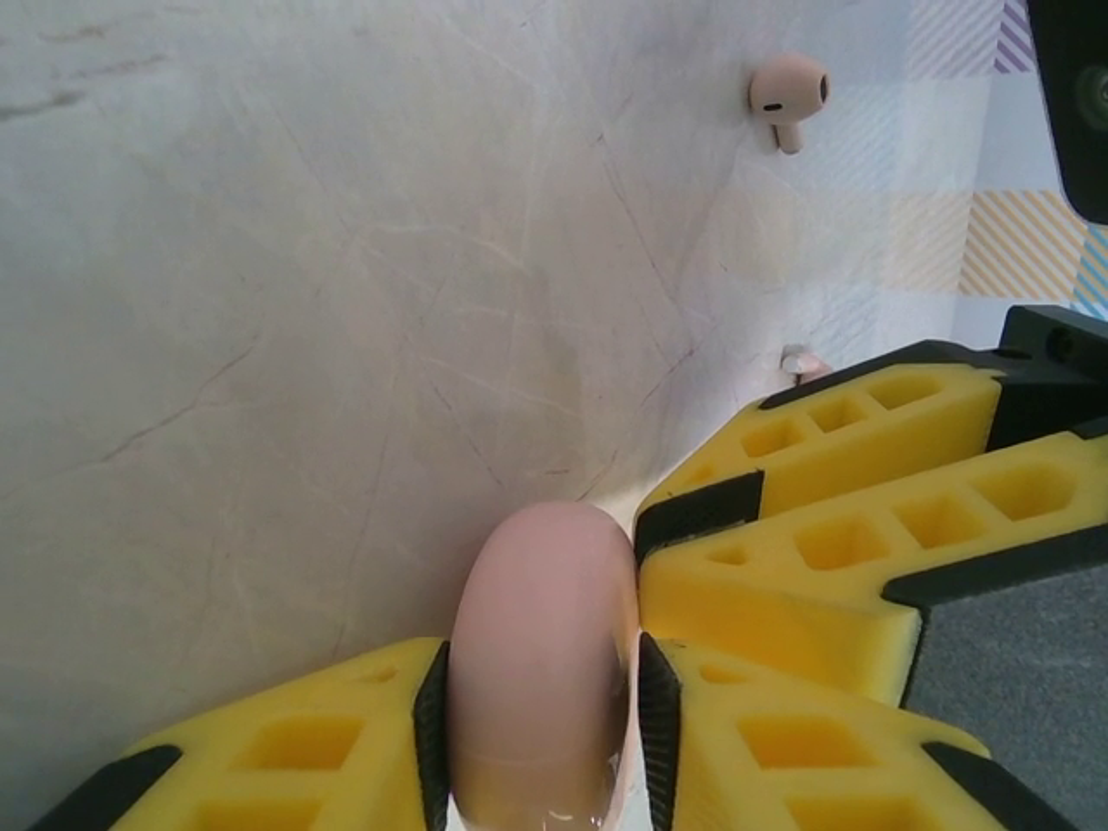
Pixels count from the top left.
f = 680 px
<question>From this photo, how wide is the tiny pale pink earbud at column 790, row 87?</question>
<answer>1.5 centimetres.</answer>
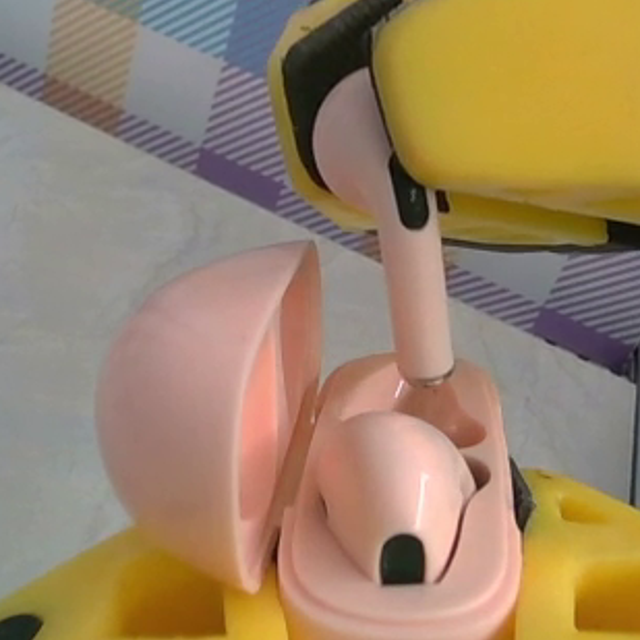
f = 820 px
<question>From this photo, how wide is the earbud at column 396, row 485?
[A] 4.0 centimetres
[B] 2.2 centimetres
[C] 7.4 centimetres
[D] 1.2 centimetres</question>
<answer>D</answer>
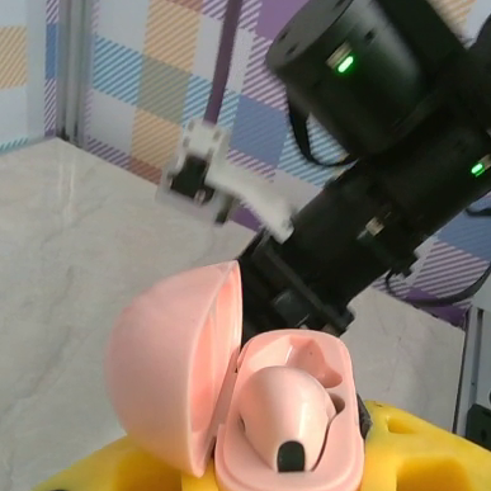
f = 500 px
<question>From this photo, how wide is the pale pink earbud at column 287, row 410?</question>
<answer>1.3 centimetres.</answer>
